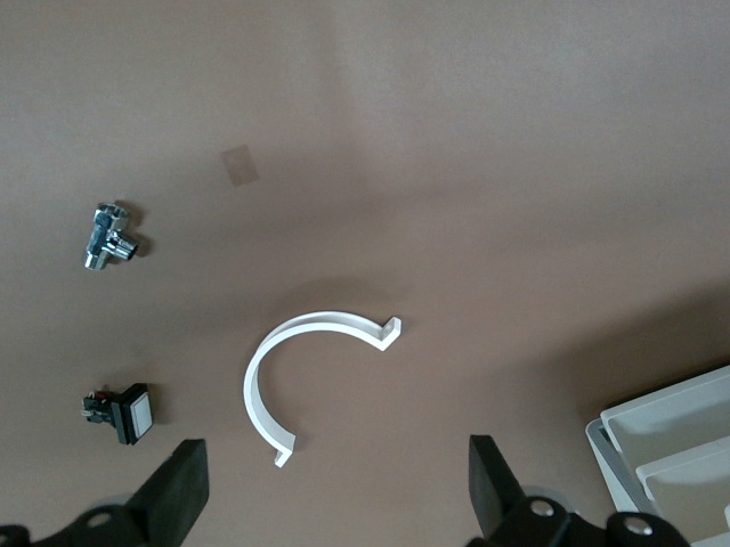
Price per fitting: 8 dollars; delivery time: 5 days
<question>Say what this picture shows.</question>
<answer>A few small parts, including a white C-shaped piece and a shiny metal fitting, lie on a plain brownish surface in front of a black gripper.</answer>
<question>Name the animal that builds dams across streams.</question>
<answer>The beaver</answer>
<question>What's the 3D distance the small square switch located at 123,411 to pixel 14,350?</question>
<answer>About 12.6 cm.</answer>
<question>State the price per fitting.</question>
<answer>The price per fitting is 8 dollars.</answer>
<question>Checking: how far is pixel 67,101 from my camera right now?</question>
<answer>About 34.7 cm.</answer>
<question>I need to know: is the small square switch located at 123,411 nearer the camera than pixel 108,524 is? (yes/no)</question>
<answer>No.</answer>
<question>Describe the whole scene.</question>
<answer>A white curved piece lies near the middle of a plain brownish surface, with a shiny metal fitting and a small black part with a pale square face to its left. A pale container with compartments sits at the lower right. Two black gripper fingers reach in from the bottom edge.</answer>
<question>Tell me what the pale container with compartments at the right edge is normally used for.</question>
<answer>It is normally used for holding and sorting items.</answer>
